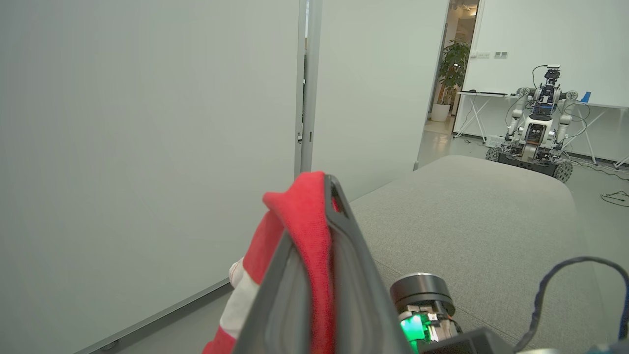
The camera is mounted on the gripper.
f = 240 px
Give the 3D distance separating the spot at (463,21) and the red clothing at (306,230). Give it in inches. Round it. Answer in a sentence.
distance from the spot at (463,21) to the red clothing at (306,230) is roughly 194 inches
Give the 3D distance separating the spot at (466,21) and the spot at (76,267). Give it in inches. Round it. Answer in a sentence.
distance from the spot at (466,21) to the spot at (76,267) is roughly 195 inches
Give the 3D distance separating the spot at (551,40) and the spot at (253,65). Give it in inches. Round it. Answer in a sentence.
distance from the spot at (551,40) to the spot at (253,65) is roughly 148 inches
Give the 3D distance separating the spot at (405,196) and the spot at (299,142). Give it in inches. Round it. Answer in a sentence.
distance from the spot at (405,196) to the spot at (299,142) is roughly 15 inches
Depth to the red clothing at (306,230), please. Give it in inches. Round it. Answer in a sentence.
The distance between the lens and the red clothing at (306,230) is 3 inches.
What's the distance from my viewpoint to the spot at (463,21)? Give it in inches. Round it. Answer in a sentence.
Along the camera's viewing axis, the spot at (463,21) is 145 inches out.
